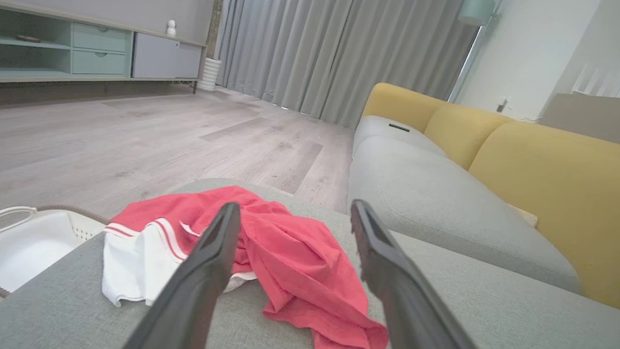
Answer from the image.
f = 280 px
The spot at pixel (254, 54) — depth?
3.76 meters.

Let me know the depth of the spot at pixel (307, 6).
3.51 meters.

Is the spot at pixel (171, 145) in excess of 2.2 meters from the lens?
No.

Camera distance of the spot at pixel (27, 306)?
0.21 meters.

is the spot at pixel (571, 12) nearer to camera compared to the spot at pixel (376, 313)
No.

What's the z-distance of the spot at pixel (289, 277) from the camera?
0.25 meters.

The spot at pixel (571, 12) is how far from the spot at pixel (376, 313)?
2.39 meters.

